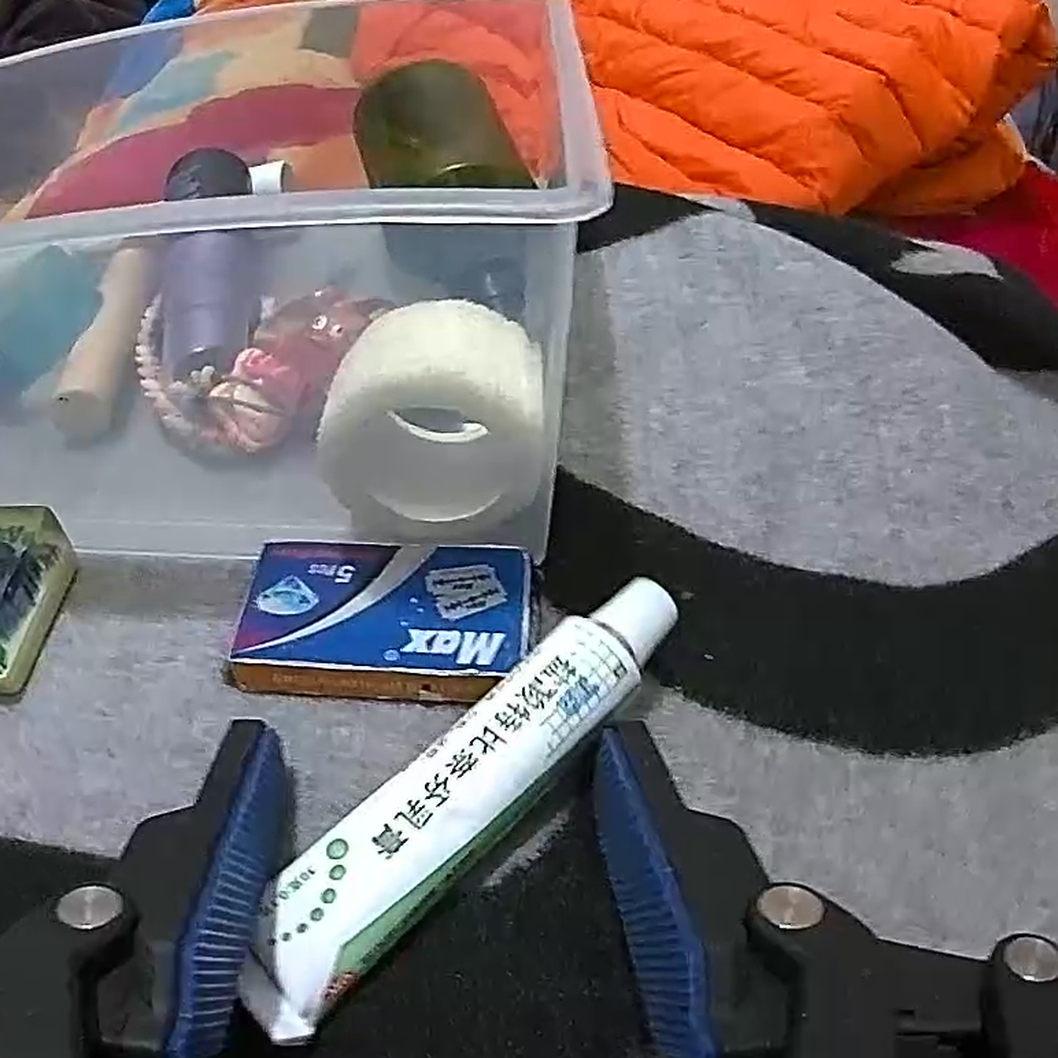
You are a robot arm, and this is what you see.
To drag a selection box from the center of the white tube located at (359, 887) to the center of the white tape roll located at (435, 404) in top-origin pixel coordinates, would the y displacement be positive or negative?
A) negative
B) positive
A)
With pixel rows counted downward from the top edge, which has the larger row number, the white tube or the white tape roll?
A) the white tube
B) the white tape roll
A)
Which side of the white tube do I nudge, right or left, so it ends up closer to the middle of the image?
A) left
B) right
A)
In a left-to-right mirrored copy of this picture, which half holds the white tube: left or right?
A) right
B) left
A)
